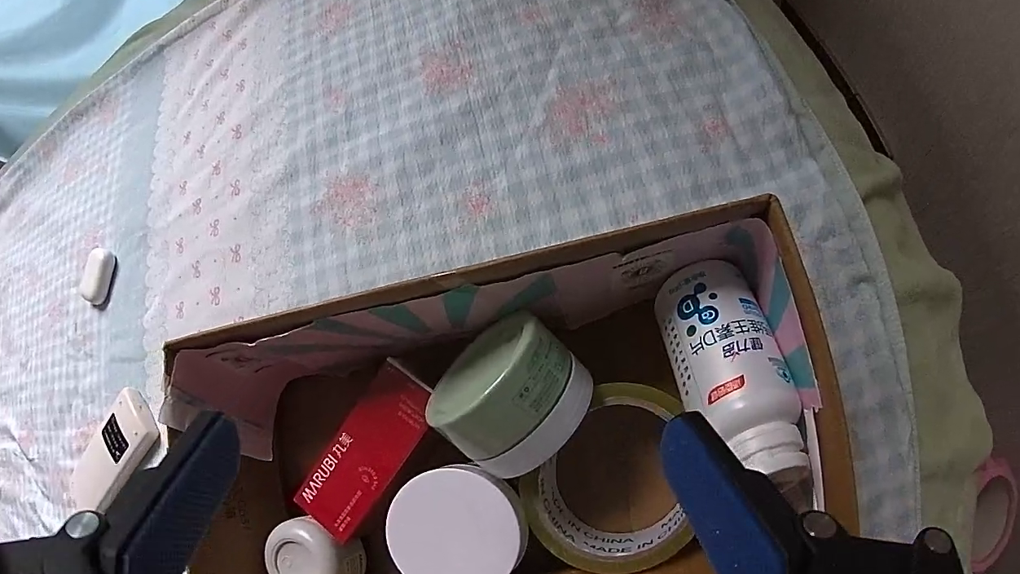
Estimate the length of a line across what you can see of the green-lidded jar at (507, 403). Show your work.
Physical span ≈ 6.4 cm
Opposite edges: (461, 450), (564, 347)
Span in pixels = √((564 - 461)² + (450 - 347)²) = 146 px
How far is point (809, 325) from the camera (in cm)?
15.0
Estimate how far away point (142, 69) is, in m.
0.516
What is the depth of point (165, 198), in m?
0.432
